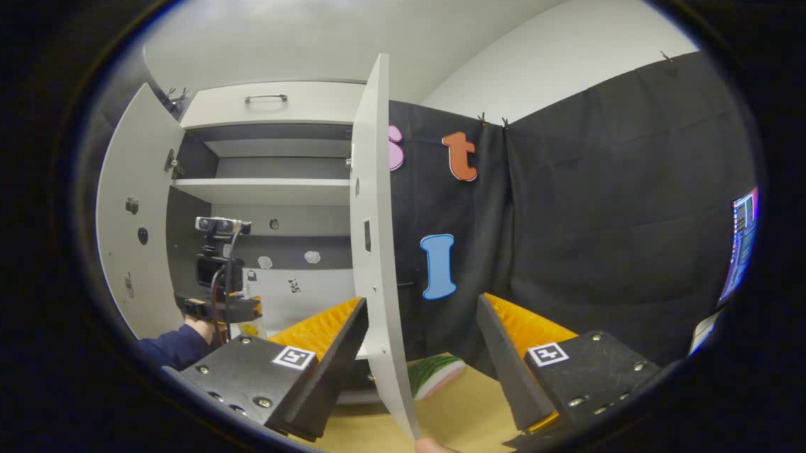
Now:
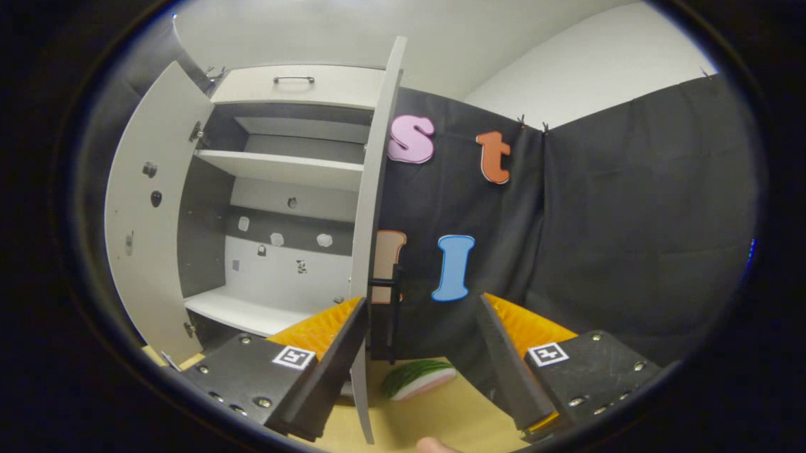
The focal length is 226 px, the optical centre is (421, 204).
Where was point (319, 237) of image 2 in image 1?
[307, 255]
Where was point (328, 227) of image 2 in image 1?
[313, 243]
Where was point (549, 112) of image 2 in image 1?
[506, 108]
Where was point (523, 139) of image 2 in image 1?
[485, 136]
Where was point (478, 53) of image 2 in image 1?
[432, 55]
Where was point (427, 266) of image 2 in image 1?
[414, 267]
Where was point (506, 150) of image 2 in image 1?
[471, 148]
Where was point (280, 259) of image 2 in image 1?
[271, 282]
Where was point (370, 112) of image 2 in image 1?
[347, 126]
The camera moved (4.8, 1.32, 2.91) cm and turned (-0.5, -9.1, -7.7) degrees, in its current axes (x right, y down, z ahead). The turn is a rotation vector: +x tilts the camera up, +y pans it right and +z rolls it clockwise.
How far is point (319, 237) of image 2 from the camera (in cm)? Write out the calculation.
Same point in image 1: (307, 255)
Lens distortion: too large to triangulate
Depth: about 68.7 cm
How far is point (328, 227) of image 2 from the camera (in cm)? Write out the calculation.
Same point in image 1: (313, 243)
Lens distortion: too large to triangulate
Depth: about 69.9 cm
